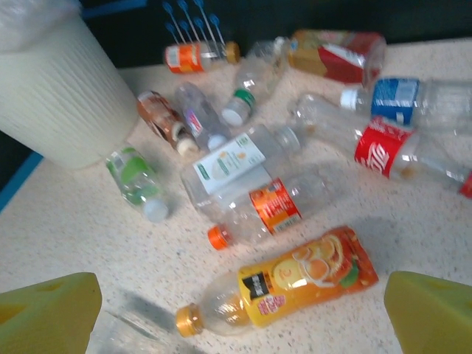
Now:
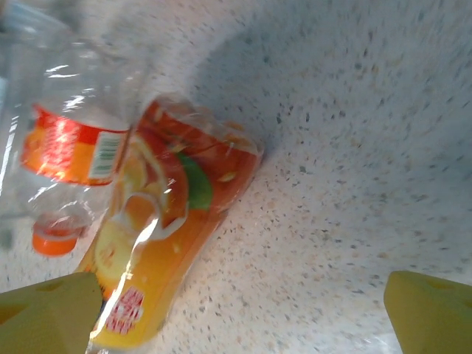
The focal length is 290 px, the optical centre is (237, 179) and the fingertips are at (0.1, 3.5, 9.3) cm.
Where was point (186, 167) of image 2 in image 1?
[352, 266]
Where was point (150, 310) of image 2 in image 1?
[279, 312]
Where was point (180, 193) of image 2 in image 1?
[342, 274]
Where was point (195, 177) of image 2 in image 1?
[352, 272]
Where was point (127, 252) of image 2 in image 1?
[296, 280]
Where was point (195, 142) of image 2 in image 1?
[363, 260]
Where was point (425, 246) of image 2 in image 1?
out of view
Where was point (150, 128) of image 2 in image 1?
[346, 240]
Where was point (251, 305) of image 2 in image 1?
[313, 352]
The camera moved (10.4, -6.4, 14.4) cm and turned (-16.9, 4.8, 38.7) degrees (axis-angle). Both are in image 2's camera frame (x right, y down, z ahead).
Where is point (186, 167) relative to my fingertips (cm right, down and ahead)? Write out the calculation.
Match in image 1: (352, 266)
Lens distortion: small
With the camera's turn undone = (352, 266) rotated by (16.9, -4.8, -38.7) degrees = (326, 104)
Shift in x = 326 - 186 = 140 px
Pixels from centre = 326 - 237 = 89 px
Depth = (focal length * move right - pixels from centre * move ahead) / shift = (290 * 10.4 - 89 * 14.4) / 140 = (3016 - 1281.6) / 140 = 1734.4 / 140 = 12.4 cm
Right of the camera = (x - centre x) * depth / focal length = (186 - 237) * 12.4 / 290 = -2.2 cm
Down from the camera = (y - centre y) * depth / focal length = (167 - 179) * 12.4 / 290 = -0.5 cm
Offset = (right, down, depth) - fingertips = (-2.2, -0.5, 12.4) - (0.1, 3.5, 9.3) = (-2.3, -4.0, 3.1) cm
Would the fingertips close on that exact spot? no
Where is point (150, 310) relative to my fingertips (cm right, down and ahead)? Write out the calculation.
Match in image 1: (279, 312)
Lens distortion: small
With the camera's turn undone = (279, 312) rotated by (16.9, -4.8, -38.7) degrees = (295, 181)
Shift in x = 295 - 150 = 145 px
Pixels from centre = 295 - 237 = 58 px
Depth = (focal length * move right - pixels from centre * move ahead) / shift = (290 * 10.4 - 58 * 14.4) / 145 = (3016 - 835.2) / 145 = 2180.8 / 145 = 15.0 cm
Right of the camera = (x - centre x) * depth / focal length = (150 - 237) * 15.0 / 290 = -4.5 cm
Down from the camera = (y - centre y) * depth / focal length = (310 - 179) * 15.0 / 290 = 6.8 cm
Offset = (right, down, depth) - fingertips = (-4.5, 6.8, 15.0) - (0.1, 3.5, 9.3) = (-4.6, 3.3, 5.7) cm
Would the fingertips close on that exact spot? no
